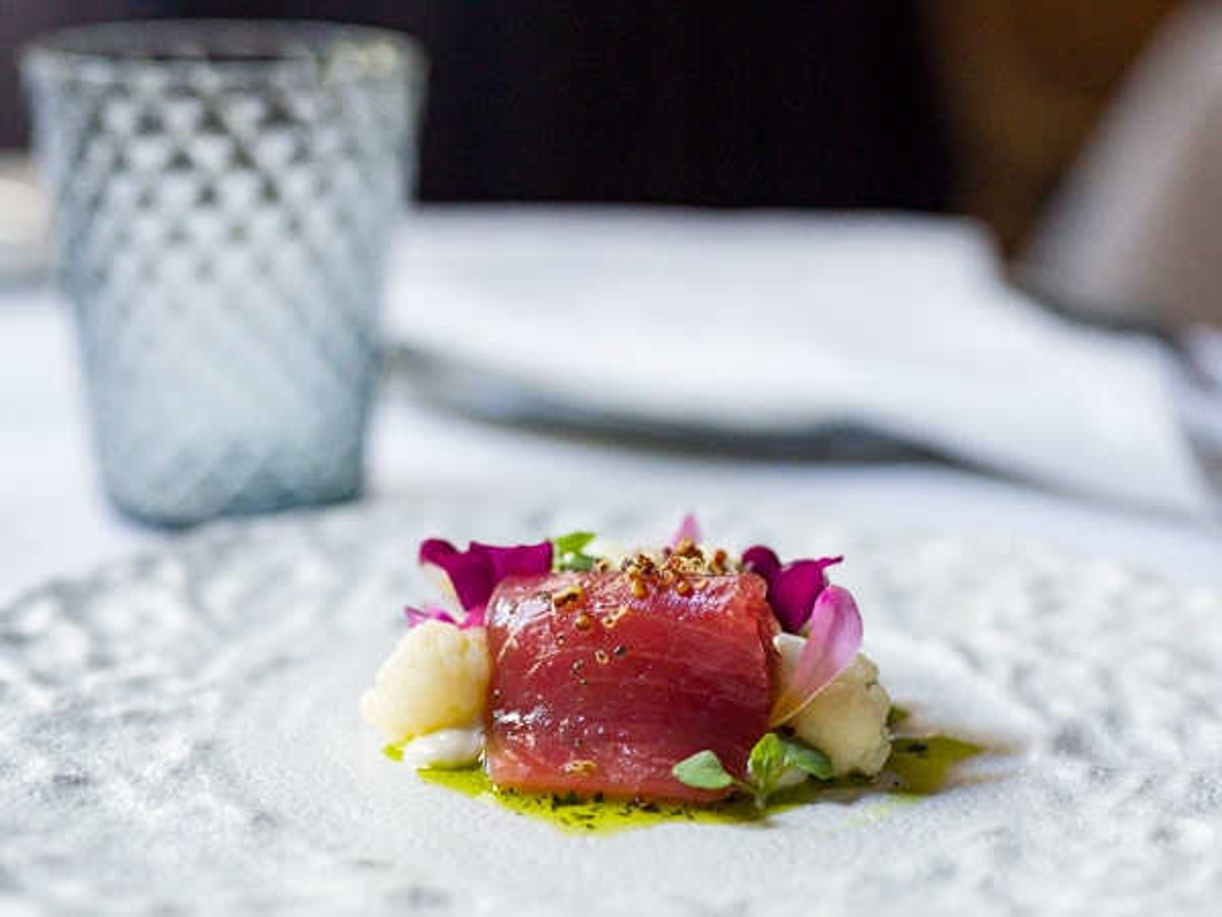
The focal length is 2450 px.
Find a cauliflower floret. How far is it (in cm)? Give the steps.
Pixel: (844, 714)
Endpoints: (789, 634), (876, 773)
Size in pixels = √((876 − 789)² + (773 − 634)²) = 164 px
Physical size ≈ 2.4 cm
Depth = focal length × physical size ÷ size in pixels = 2450 × 2.4 ÷ 164 = 35.9 cm
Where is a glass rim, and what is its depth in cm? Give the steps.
Pixel: (216, 51)
Endpoints: (21, 56), (420, 47)
Size in pixels = √((420 − 21)² + (56 − 47)²) = 399 px
Physical size ≈ 8.1 cm
Depth = focal length × physical size ÷ size in pixels = 2450 × 8.1 ÷ 399 = 49.7 cm
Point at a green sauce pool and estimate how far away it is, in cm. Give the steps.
Pixel: (612, 818)
Endpoints: (428, 781), (978, 752)
Size in pixels = √((978 − 428)² + (781 − 752)²) = 551 px
Physical size ≈ 8.0 cm
Depth = focal length × physical size ÷ size in pixels = 2450 × 8.0 ÷ 551 = 35.6 cm
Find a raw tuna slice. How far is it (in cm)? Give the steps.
Pixel: (626, 681)
Endpoints: (487, 706), (774, 653)
Size in pixels = √((774 − 487)² + (706 − 653)²) = 292 px
Physical size ≈ 4.4 cm
Depth = focal length × physical size ÷ size in pixels = 2450 × 4.4 ÷ 292 = 36.9 cm
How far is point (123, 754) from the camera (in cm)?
35.5
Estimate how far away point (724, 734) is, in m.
0.361
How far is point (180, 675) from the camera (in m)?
0.389
